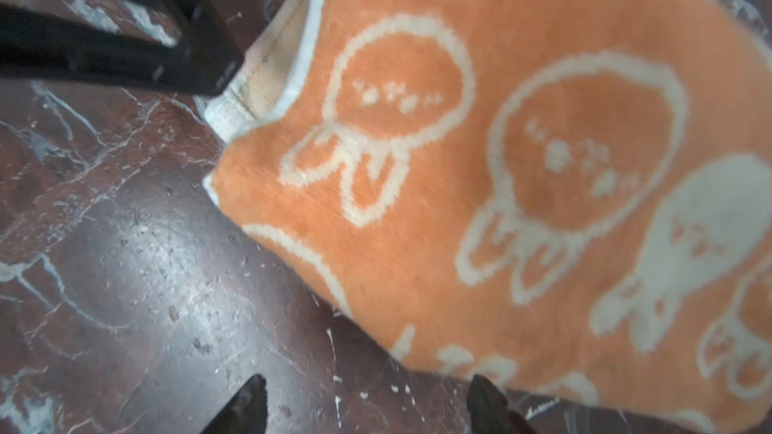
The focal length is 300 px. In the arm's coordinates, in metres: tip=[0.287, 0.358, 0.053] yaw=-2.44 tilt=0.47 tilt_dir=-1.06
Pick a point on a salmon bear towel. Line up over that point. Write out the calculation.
Salmon bear towel: at (515, 166)
Spot straight below the gripper: (352, 336)
Gap right in the picture ≈ 0.039 m
Gap up in the picture ≈ 0.064 m
Picture right, in the arm's axes = (cos(yaw), sin(yaw)) = (cos(-2.44), sin(-2.44)) = (-0.764, -0.645)
Picture up, in the arm's axes = (-sin(yaw), cos(yaw)) = (0.645, -0.764)
Move = gap right * picture right + gap up * picture up = 0.039 * (-0.764, -0.645) + 0.064 * (0.645, -0.764) = (0.011, -0.074) m
New position = tip + move = (0.287, 0.358) + (0.011, -0.074) = (0.298, 0.284) m
Distance to move = sqrt(0.011^2 + (-0.074)^2) = 0.075 m
Lined up before the move (within 0.02 m)? 0.075 >= 0.02, so no
